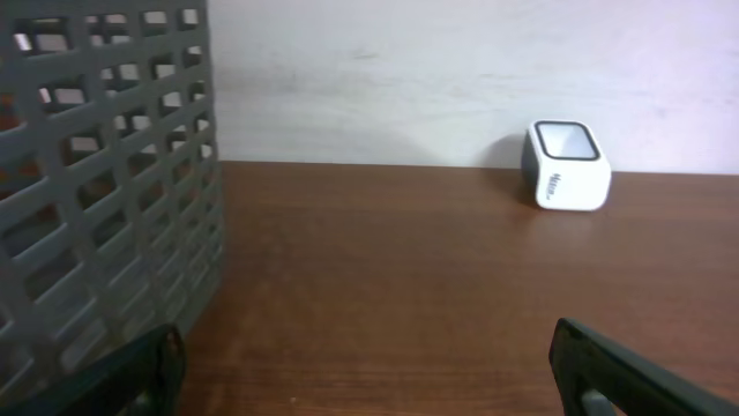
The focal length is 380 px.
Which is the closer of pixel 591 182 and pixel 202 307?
pixel 202 307

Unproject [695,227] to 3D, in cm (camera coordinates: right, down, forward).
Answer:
(41.1, 2.3, 46.8)

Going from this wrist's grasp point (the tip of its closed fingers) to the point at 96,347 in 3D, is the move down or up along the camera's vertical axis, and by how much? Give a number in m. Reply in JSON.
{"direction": "down", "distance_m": 0.038}

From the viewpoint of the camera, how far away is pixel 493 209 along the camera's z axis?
19.75 inches

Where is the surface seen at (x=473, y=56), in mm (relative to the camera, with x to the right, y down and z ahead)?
(151, -223, 543)

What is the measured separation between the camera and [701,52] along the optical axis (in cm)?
52.2

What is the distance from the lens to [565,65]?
0.54 metres

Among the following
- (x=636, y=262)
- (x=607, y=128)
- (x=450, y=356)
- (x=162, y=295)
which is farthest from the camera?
(x=607, y=128)

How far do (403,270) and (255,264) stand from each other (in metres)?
0.16

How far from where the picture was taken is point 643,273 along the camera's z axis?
1.274 ft

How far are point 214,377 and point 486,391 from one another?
0.20 metres

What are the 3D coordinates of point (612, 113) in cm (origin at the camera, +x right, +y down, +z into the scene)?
(37.3, -14.7, 57.2)

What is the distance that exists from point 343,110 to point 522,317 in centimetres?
40.6

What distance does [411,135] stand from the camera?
610mm

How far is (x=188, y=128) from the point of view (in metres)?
0.26

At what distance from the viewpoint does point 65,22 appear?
0.16 m

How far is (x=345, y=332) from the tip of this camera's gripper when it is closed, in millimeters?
237

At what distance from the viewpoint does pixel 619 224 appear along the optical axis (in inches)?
18.57

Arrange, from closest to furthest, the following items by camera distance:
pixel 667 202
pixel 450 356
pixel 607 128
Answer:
1. pixel 450 356
2. pixel 667 202
3. pixel 607 128

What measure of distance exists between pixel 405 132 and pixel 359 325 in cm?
36.6

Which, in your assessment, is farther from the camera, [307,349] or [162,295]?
[307,349]

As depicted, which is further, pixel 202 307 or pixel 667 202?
pixel 667 202

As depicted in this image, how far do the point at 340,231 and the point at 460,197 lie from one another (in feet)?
0.62

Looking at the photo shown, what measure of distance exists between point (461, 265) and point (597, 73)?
37.8 cm

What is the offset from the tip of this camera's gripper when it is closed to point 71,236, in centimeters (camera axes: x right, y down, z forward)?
(-13.3, -2.2, 7.1)

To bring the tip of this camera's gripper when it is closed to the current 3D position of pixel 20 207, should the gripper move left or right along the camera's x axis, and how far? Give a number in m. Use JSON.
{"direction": "left", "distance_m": 0.132}

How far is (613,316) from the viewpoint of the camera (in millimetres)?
337
